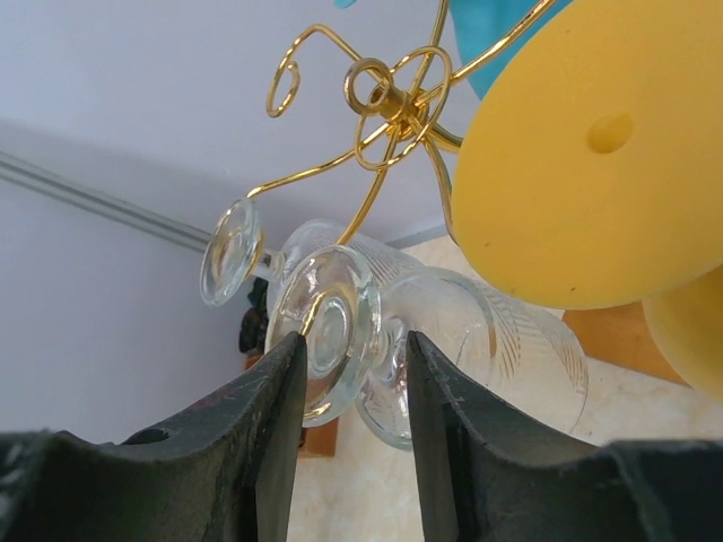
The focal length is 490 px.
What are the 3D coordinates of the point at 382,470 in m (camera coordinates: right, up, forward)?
(0.026, -0.247, 0.601)

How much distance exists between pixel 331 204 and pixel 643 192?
0.658 m

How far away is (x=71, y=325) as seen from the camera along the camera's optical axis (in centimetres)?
78.6

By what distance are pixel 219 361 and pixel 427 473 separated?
2.854ft

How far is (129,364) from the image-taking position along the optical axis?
824 mm

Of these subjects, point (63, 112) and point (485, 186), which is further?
point (63, 112)

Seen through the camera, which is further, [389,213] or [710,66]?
[389,213]

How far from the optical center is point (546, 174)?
99 mm

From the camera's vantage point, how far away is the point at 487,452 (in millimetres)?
62

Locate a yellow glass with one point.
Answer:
[660,146]

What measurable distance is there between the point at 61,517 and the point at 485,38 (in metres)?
0.264

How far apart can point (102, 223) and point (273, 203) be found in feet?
1.046

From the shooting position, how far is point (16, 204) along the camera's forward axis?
0.770 metres

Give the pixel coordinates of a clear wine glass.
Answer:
(337, 309)

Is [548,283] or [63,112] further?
[63,112]

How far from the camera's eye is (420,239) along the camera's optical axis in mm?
707

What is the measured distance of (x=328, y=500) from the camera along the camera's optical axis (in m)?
0.666

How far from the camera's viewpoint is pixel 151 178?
75.0cm

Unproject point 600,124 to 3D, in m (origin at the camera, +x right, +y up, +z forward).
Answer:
(0.046, 0.028, 0.093)
